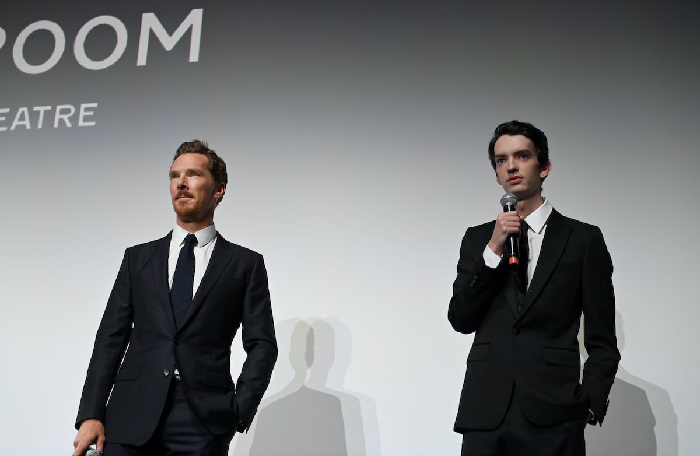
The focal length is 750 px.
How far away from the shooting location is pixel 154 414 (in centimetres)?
214

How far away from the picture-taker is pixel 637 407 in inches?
118

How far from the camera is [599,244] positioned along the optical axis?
224 cm

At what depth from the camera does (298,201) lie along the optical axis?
352 centimetres

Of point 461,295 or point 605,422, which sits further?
point 605,422

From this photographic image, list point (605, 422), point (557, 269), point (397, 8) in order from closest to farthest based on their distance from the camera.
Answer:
point (557, 269)
point (605, 422)
point (397, 8)

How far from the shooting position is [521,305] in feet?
7.11

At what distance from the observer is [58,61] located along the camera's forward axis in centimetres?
395

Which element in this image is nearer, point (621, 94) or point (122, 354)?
point (122, 354)

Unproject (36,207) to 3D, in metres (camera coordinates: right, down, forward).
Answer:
(-1.57, -0.10, 3.75)

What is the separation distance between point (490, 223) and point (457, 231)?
94 centimetres

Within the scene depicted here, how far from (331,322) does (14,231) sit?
169 cm

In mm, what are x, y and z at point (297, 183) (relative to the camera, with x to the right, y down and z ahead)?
(-247, -208, 3545)

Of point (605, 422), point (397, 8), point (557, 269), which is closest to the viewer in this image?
point (557, 269)

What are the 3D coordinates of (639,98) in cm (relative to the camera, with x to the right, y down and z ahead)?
(128, -58, 332)

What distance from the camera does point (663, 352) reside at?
9.91 ft

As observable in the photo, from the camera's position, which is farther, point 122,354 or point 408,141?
point 408,141

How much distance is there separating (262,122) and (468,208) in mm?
1088

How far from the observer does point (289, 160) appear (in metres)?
3.58

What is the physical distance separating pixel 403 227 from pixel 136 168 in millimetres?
1363

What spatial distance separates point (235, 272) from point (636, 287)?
170 centimetres

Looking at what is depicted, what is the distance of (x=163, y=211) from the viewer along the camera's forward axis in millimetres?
3631

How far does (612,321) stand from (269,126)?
201cm
